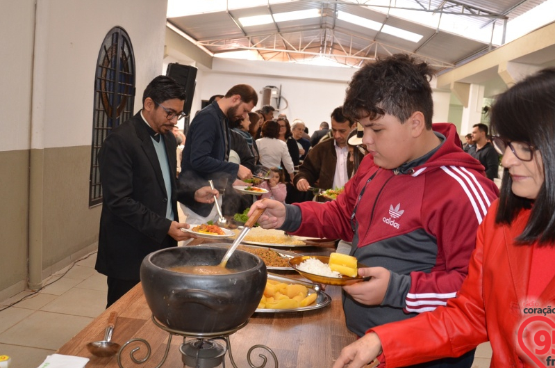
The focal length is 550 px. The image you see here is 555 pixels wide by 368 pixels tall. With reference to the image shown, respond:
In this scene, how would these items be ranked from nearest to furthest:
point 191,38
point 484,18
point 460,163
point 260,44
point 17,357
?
point 460,163 < point 17,357 < point 484,18 < point 191,38 < point 260,44

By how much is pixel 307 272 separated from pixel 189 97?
267 inches

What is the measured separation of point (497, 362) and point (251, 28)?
1442 centimetres

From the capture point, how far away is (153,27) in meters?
7.60

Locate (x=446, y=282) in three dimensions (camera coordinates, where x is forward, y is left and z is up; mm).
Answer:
(1560, -480, -277)

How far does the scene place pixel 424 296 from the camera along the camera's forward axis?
1547 millimetres

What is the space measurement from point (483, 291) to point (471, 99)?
14.8 metres

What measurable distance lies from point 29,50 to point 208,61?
42.0ft

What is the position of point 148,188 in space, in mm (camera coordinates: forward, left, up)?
(2896, 673, -22)

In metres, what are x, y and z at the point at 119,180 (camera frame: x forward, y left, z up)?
(2.72, 0.77, 0.02)

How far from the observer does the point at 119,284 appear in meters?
2.91

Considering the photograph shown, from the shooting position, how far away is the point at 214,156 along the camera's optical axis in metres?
4.09

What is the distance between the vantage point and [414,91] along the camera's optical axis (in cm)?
165

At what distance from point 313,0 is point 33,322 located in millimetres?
9515

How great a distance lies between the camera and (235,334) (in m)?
1.57

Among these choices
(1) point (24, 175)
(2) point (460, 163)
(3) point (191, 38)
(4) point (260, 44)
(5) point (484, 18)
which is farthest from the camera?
(4) point (260, 44)

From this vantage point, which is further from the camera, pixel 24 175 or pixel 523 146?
pixel 24 175

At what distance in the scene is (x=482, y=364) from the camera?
3.71 metres

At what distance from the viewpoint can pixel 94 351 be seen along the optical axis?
133 cm

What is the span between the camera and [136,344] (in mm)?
1436

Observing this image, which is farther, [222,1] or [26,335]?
[222,1]

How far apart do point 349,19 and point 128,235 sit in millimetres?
12775

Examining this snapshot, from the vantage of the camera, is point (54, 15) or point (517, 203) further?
point (54, 15)
